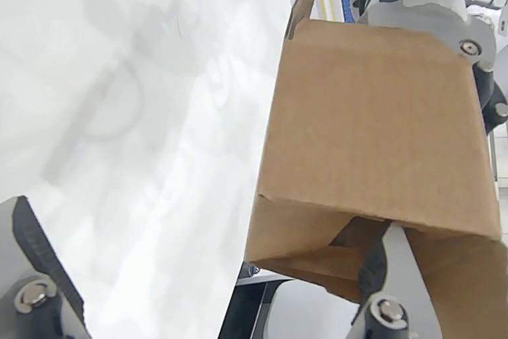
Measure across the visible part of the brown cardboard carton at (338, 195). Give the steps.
Real size: about 7.8 cm
Endpoints: (254, 203), (492, 183)
Apparent size = sqrt((492 - 254)^2 + (203 - 183)^2) = 239 px
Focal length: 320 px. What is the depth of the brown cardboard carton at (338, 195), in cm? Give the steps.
Depth = focal length * real size / apparent size = 320 * 7.8 / 239 = 10.4 cm
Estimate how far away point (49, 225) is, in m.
0.207
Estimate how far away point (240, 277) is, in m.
0.953
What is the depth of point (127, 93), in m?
0.257
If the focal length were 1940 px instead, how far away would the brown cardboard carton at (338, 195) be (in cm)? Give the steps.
Depth = focal length * real size / apparent size = 1940 * 7.8 / 239 = 63.3 cm
